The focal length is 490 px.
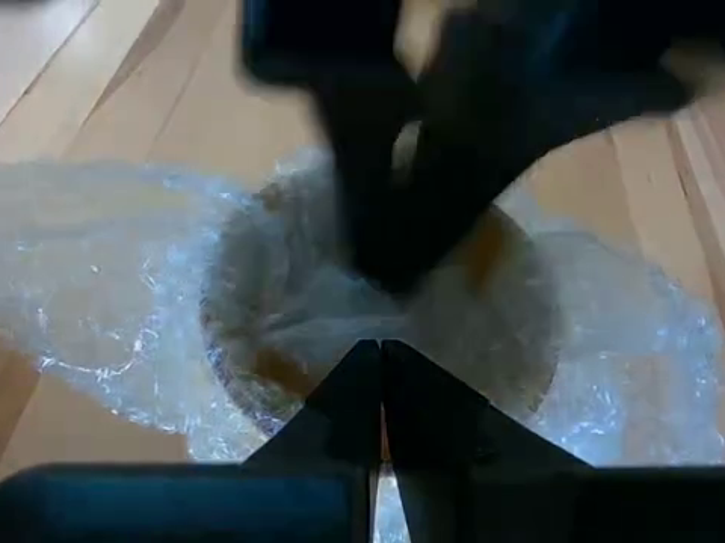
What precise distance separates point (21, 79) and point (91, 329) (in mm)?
196

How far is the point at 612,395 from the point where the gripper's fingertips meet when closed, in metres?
0.175

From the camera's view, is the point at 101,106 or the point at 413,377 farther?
the point at 101,106

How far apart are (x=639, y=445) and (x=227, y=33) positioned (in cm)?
36.3

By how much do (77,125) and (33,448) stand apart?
0.192 m

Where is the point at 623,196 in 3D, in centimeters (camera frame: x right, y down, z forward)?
(16.0, -4.6, 30.9)

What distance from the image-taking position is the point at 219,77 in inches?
12.83

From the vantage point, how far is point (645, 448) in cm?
22.4

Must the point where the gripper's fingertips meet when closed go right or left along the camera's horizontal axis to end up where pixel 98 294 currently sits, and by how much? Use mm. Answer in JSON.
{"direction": "left", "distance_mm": 133}

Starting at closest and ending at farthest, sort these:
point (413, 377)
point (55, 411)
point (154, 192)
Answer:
point (413, 377) < point (55, 411) < point (154, 192)

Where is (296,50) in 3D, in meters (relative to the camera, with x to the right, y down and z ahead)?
(-0.011, -0.038, 0.083)

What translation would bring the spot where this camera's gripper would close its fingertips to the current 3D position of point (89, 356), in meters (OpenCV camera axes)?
(-0.127, 0.018, 0.102)

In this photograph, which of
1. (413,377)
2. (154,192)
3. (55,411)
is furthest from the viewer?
(154,192)

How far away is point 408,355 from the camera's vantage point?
0.313 ft

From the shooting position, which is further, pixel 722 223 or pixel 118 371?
pixel 722 223

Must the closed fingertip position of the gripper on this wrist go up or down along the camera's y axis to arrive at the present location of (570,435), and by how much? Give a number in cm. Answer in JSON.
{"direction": "down", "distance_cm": 5.3}

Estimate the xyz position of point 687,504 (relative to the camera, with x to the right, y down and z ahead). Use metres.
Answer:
(0.024, 0.017, 0.036)

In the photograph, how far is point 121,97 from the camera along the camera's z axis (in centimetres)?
30.4

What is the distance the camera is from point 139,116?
29.7 centimetres

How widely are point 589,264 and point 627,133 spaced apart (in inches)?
4.89

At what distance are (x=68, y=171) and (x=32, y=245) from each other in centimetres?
5.0

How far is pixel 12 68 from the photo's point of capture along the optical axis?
0.306 metres

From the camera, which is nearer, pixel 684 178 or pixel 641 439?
pixel 641 439

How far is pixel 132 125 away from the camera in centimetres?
29.2

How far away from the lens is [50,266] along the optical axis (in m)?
0.236

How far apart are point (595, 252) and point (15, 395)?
0.986ft

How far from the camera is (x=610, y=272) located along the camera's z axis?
0.280 meters
